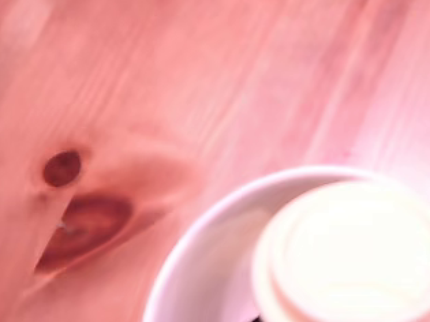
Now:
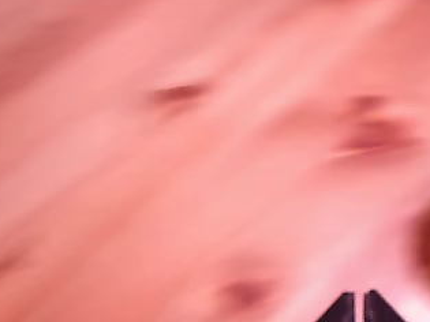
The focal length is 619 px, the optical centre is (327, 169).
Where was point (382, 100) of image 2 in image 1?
[93, 149]
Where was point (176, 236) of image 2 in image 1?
out of view
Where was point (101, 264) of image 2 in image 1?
out of view
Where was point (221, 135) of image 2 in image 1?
out of view
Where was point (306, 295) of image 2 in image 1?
out of view
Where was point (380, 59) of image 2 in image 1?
[69, 75]
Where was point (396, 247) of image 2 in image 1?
out of view
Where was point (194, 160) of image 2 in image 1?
out of view
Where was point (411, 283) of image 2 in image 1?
out of view
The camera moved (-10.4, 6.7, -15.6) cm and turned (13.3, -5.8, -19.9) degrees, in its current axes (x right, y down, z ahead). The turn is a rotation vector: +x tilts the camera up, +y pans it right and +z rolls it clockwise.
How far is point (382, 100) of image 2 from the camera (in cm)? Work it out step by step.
Same point in image 1: (93, 149)
Lens distortion: small
Without the rotation = (93, 149) rotated by (-13.3, 5.8, 19.9) degrees = (156, 223)
Parallax in x = 156 - 382 = -226 px
Pixels from centre = 156 - 327 = -171 px
Depth = (focal length · move right - pixels from centre · move ahead) / parallax = (619 · (-10.4) - (-171) · (-15.6)) / (-226) = (-6437.6 - 2667.6) / (-226) = -9105.2 / (-226) = 40.3 cm
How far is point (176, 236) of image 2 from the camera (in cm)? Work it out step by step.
Same point in image 1: out of view, so can't triangulate
Estimated depth ≈ 35.6 cm
